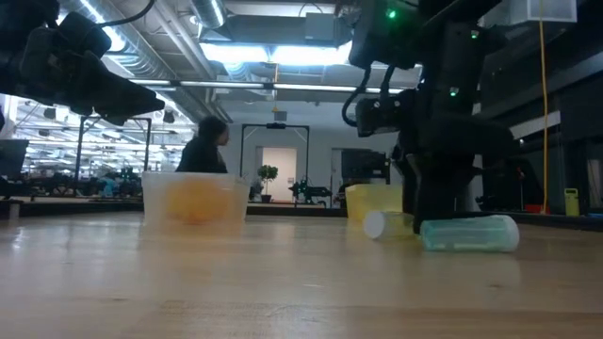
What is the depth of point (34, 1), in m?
0.369
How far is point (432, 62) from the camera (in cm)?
30.2
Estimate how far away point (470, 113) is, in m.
0.297
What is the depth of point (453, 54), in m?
0.291
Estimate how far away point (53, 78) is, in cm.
32.7
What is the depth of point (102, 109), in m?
0.409
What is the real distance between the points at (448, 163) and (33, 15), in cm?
49.4
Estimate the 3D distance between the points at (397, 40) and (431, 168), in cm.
12.2
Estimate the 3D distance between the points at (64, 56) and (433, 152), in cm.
41.5
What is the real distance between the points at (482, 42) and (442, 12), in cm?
4.9
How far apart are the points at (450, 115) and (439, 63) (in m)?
0.097
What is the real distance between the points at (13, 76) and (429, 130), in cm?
44.6
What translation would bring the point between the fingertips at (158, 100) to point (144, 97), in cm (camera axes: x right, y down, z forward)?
-0.6, 0.2, -2.3
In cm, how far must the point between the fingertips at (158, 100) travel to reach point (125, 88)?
4.0
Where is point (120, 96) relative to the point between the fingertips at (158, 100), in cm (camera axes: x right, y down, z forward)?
-3.0, 0.3, -3.3
